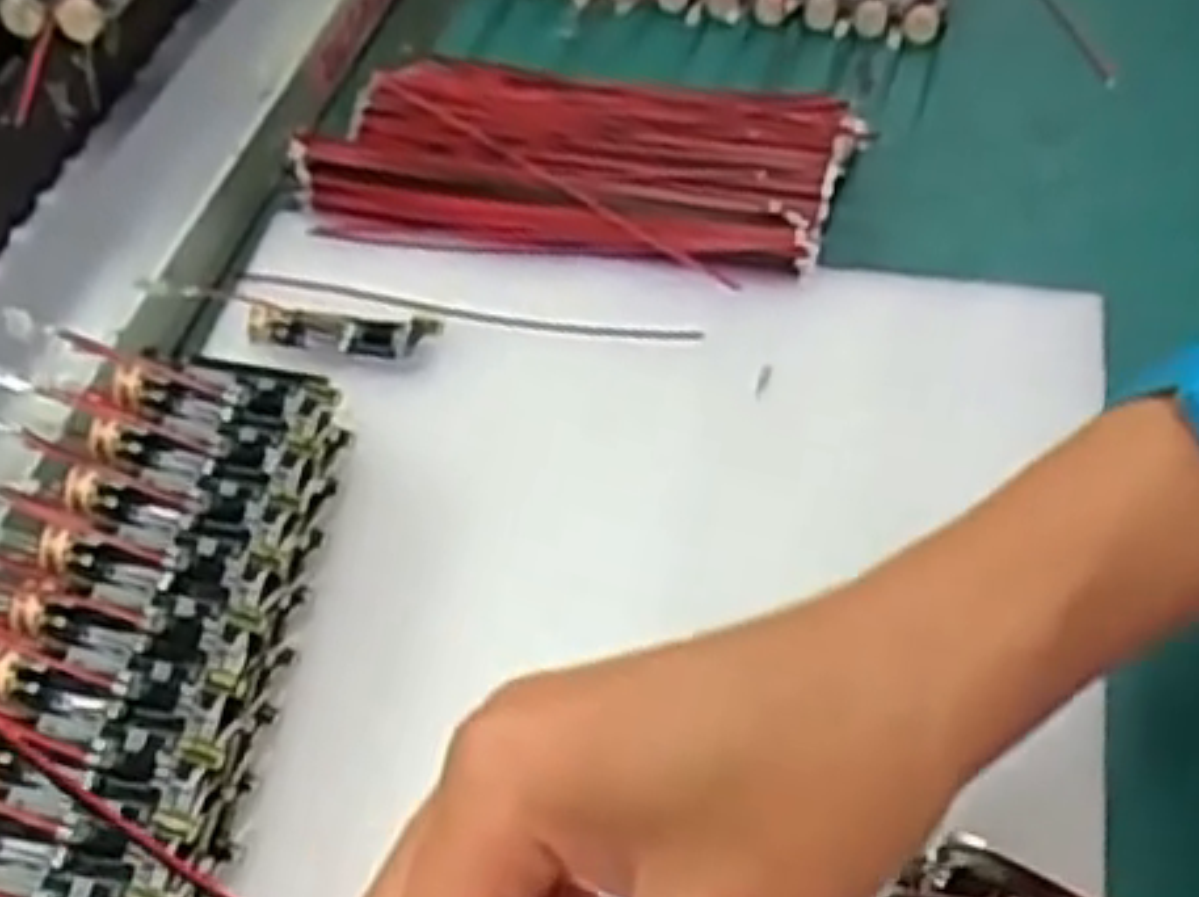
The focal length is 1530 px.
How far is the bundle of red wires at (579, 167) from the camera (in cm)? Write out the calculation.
Edge pixels: (295, 146), (834, 200)
Physical span ≈ 14.7 cm
Span in the image = √((834 − 295)² + (200 − 146)²) = 542 px
Depth = focal length × physical span / span in the image = 1530 × 14.7 / 542 = 41.5 cm
